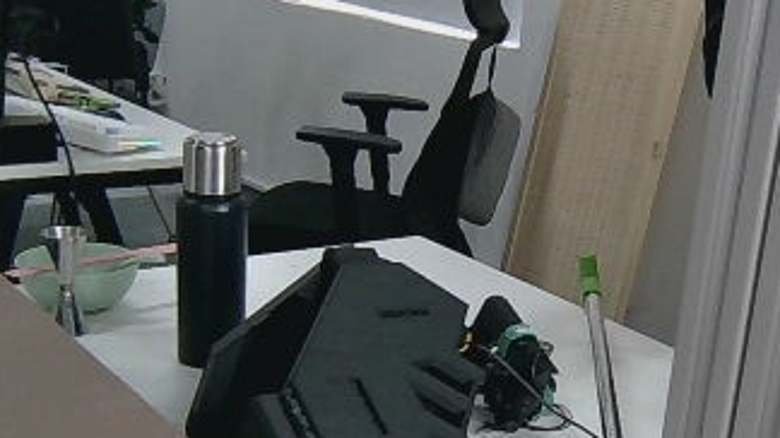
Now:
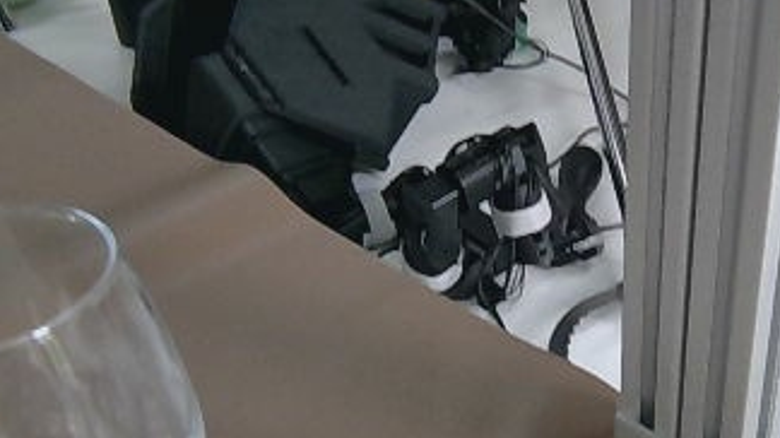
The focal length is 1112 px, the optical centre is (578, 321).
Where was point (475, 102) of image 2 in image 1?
out of view
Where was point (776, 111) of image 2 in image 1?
out of view
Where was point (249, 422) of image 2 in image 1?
out of view
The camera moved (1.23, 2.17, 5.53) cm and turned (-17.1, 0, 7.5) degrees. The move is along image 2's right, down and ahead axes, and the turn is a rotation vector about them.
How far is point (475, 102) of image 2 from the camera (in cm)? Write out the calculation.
Match in image 1: out of view, so can't triangulate
Depth by eye ≈ 105.5 cm
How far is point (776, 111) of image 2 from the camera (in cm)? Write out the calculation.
Match in image 1: out of view, so can't triangulate
Depth by eye ≈ 34.0 cm
